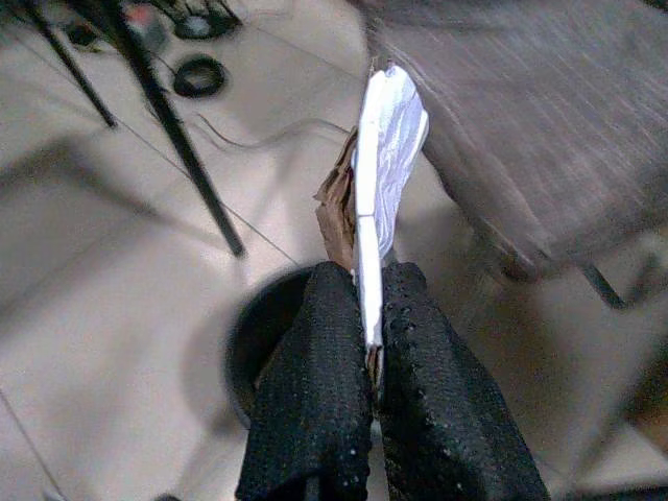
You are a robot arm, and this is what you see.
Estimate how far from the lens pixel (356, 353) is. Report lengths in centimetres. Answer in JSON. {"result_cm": 7}
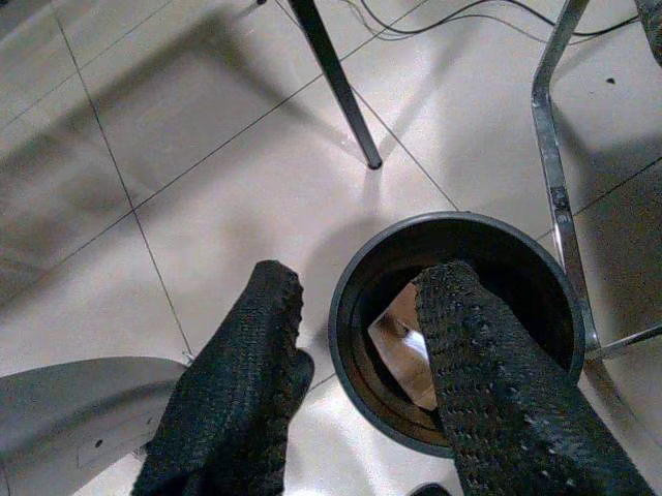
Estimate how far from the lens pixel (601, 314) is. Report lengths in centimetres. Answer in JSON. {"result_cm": 60}
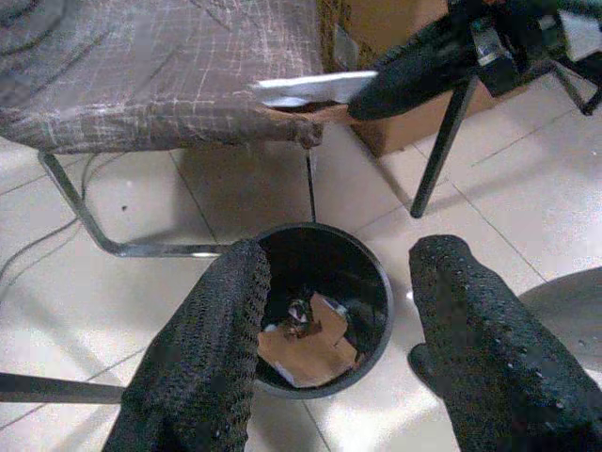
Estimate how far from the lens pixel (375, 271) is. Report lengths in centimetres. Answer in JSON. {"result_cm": 55}
